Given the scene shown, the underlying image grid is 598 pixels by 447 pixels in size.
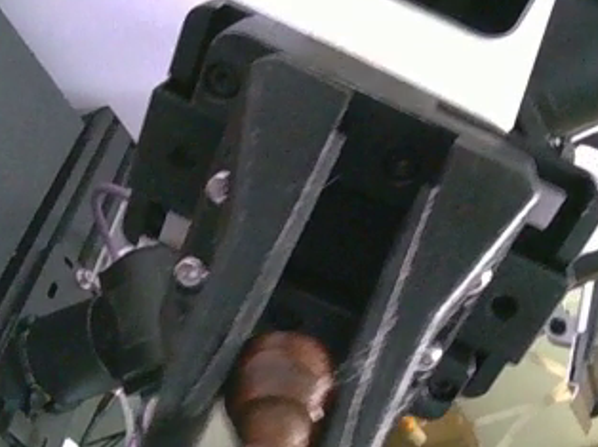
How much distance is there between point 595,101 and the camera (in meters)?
0.222

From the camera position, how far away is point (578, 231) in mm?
165

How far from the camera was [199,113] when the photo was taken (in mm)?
167

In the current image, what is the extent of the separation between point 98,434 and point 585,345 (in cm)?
48.4

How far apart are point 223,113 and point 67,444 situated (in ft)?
1.361

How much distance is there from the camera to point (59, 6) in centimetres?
69.3

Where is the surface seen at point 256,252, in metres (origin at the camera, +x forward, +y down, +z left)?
(0.113, 0.004, 0.006)

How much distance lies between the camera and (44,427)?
49.0 centimetres

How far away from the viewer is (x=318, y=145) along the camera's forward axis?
13.2cm

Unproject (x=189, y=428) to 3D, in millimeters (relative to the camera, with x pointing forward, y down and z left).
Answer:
(97, 27, 14)

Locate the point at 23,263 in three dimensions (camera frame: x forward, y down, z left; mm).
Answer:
(539, 29, 192)

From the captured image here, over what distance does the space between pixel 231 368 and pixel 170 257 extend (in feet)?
1.162

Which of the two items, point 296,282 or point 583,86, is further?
point 583,86

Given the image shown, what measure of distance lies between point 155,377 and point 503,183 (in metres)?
0.348

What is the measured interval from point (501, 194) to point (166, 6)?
0.602 meters

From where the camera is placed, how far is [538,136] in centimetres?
22.7

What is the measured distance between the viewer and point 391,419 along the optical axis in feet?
0.350

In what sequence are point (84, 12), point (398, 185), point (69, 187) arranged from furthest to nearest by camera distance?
point (84, 12), point (69, 187), point (398, 185)

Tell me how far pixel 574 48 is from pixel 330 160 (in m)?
0.117

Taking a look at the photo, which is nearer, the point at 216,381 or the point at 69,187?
the point at 216,381

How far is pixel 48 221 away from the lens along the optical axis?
1.920ft

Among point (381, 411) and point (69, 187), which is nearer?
point (381, 411)

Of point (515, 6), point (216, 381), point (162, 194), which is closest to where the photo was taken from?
point (216, 381)
